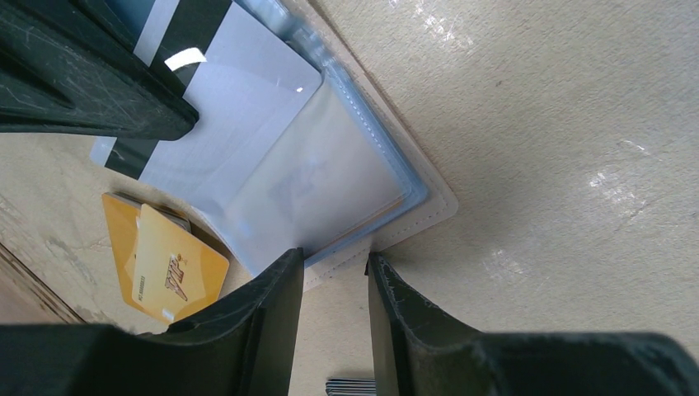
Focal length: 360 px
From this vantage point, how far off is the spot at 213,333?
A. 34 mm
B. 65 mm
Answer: B
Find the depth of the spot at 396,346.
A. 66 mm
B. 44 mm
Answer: A
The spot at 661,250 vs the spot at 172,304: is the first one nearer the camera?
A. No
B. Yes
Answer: B
